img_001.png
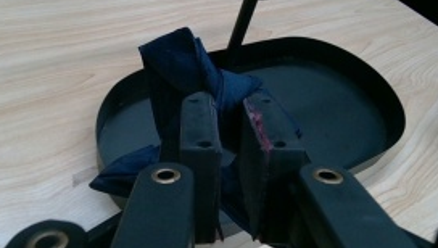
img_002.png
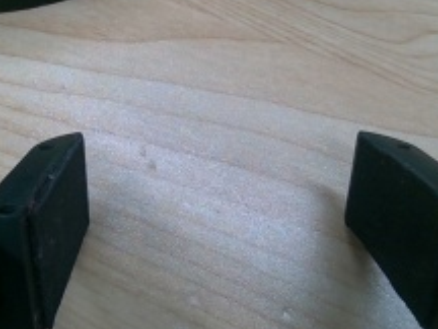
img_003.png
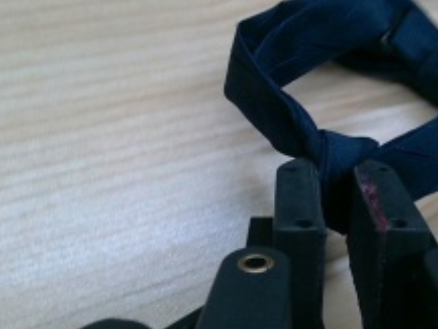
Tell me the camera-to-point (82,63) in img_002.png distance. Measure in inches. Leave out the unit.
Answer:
5
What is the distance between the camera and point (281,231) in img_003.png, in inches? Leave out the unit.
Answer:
3
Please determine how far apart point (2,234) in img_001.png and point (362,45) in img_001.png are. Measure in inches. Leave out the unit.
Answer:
17
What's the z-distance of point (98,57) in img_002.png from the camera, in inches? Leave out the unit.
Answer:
5
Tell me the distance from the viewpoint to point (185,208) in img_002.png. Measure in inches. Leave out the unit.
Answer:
4
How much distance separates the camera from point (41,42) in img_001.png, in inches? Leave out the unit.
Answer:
13
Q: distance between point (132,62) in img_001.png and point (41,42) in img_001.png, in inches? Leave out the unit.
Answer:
4
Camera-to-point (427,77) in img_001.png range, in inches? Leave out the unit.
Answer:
18
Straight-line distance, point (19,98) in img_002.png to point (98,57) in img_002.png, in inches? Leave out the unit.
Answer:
1
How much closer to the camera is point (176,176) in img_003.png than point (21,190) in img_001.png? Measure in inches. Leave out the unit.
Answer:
4
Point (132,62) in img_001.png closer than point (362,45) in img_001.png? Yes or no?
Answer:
Yes.
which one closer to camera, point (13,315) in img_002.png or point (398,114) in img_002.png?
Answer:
point (13,315) in img_002.png
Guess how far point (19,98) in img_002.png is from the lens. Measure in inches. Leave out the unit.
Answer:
5
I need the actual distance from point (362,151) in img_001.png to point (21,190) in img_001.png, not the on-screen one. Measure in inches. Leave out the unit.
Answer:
11
